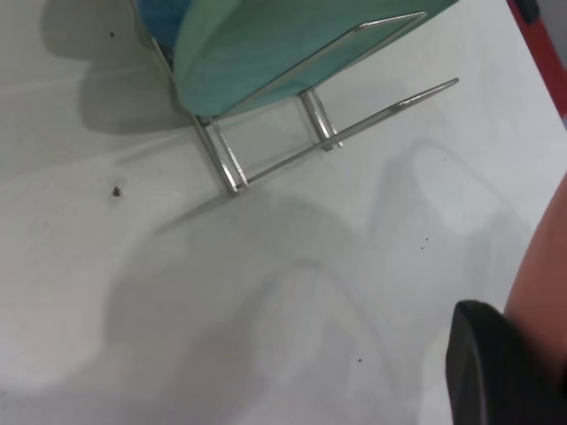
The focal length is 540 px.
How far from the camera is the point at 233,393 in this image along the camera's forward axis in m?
0.253

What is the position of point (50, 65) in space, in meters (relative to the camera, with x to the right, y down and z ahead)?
(-0.102, -0.066, 0.234)

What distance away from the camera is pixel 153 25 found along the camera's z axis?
21.9 cm

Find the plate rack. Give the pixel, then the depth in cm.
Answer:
(292, 150), 31.2 cm

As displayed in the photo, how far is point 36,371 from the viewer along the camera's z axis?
0.667 feet

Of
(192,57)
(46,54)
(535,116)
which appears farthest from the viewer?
(535,116)

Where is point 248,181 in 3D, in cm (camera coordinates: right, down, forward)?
(-2.2, -2.0, 28.6)

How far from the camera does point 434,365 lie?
349mm

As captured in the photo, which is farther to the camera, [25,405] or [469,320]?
[25,405]

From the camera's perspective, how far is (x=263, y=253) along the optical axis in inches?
11.12

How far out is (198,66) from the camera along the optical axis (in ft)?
0.628

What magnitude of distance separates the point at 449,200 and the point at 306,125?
0.144m

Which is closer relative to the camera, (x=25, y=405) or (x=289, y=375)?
(x=25, y=405)

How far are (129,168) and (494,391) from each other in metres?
0.195

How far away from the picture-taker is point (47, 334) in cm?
20.9

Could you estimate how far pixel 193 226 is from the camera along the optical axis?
0.852ft

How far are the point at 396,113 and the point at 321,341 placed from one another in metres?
0.178

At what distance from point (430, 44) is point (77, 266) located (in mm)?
332
